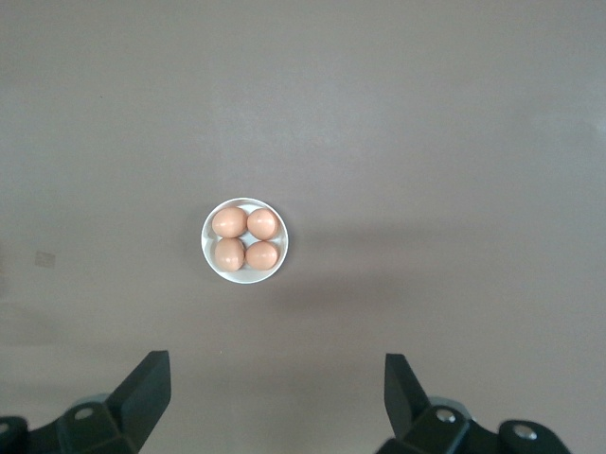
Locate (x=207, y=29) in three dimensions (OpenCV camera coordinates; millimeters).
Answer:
(-136, -277, 507)

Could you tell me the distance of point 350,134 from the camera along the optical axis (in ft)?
1.722

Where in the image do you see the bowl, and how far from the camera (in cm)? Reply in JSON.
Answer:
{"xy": [243, 240], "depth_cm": 53.1}

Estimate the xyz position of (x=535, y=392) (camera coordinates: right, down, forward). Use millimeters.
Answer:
(367, 263, 579)

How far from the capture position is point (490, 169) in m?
0.530

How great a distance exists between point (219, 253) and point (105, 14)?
0.369 m

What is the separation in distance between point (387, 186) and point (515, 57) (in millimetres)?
251

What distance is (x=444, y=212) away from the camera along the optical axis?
0.540 metres

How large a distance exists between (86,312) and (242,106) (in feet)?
1.314

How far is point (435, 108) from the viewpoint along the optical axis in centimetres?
51.8

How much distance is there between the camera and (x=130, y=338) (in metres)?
0.574

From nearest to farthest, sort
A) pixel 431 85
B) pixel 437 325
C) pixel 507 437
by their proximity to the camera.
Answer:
pixel 507 437, pixel 431 85, pixel 437 325

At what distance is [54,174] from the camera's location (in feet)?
1.767

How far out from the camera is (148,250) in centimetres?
55.3

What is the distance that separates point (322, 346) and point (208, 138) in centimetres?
35.9

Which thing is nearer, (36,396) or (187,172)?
(187,172)

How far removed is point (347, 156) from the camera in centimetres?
52.9

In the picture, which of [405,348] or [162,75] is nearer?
[162,75]
